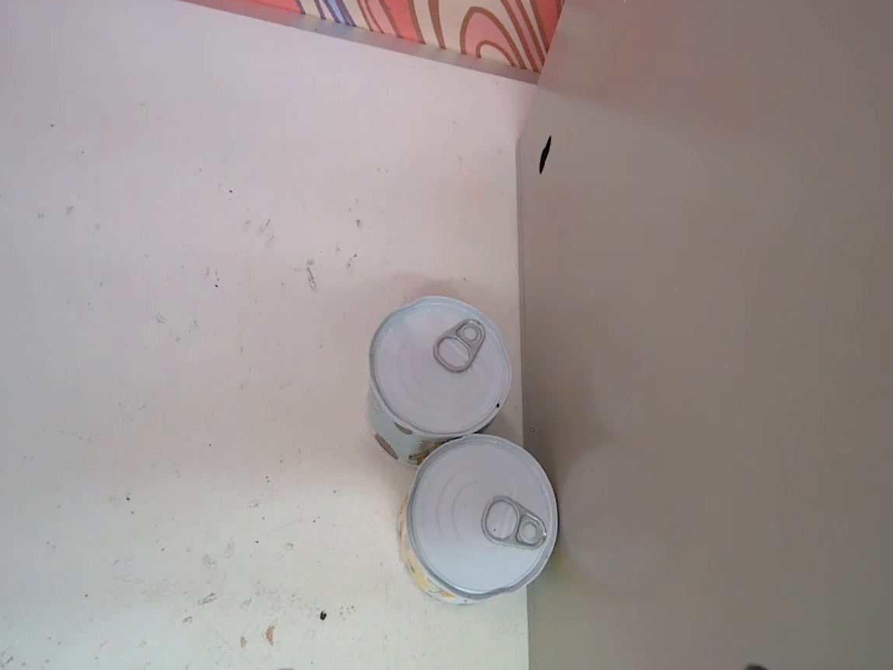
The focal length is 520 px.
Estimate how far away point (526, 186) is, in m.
0.375
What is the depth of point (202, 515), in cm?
27.2
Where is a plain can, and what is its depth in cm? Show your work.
Position in the image: (439, 353)
Edge pixels: (395, 312), (466, 434)
Apparent size = √((466 - 395)² + (434 - 312)²) = 141 px
Real size ≈ 7.2 cm
Depth = focal length · real size / apparent size = 520 · 7.2 / 141 = 26.6 cm
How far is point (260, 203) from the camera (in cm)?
34.3
